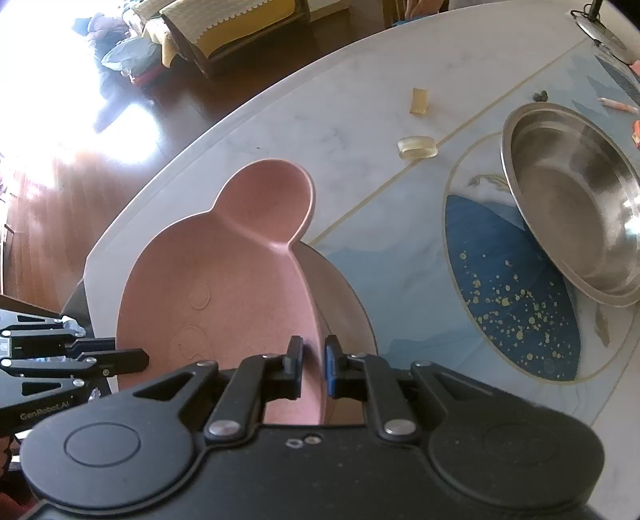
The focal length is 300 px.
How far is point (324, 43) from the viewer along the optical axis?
1.42 meters

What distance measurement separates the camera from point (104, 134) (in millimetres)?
1640

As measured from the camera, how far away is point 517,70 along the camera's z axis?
264 mm

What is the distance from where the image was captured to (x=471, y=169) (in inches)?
9.31

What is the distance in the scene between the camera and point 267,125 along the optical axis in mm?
290

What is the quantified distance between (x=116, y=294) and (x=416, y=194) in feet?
1.03

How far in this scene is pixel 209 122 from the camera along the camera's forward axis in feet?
4.50

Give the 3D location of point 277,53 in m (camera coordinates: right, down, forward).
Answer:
(-0.228, -1.342, 1.457)

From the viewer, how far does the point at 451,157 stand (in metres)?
0.24

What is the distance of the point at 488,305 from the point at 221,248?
0.667ft

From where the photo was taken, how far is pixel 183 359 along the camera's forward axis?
0.620 ft

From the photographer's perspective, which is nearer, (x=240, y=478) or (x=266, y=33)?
(x=240, y=478)

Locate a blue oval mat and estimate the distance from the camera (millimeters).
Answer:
(516,304), 199 millimeters

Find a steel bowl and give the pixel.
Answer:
[575,208]

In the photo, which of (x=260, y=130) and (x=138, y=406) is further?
(x=260, y=130)

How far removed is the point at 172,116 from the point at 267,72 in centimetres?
62.5

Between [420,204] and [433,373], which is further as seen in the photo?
[420,204]

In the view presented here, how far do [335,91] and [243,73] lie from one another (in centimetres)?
159.0

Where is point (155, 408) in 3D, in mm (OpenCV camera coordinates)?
(-37, 32, 58)
